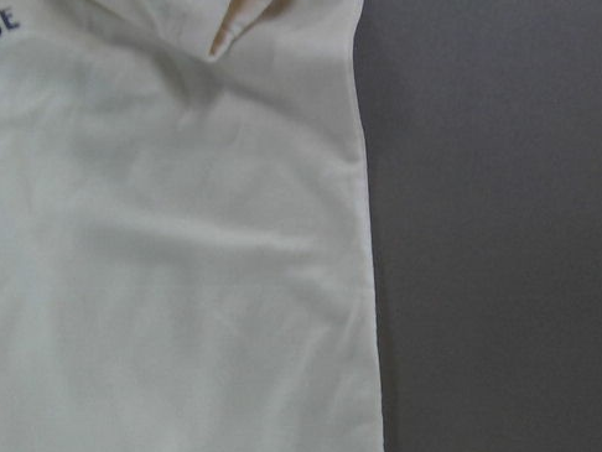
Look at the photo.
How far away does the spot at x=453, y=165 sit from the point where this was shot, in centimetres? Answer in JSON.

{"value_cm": 20.4}

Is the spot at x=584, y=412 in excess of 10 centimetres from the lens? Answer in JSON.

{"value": true}

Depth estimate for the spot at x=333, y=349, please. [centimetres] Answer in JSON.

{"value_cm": 20.3}

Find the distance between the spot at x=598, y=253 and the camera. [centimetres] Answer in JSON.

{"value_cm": 19.7}

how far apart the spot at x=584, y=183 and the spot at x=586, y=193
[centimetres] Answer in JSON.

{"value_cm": 0.4}

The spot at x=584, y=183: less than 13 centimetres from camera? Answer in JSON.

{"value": false}

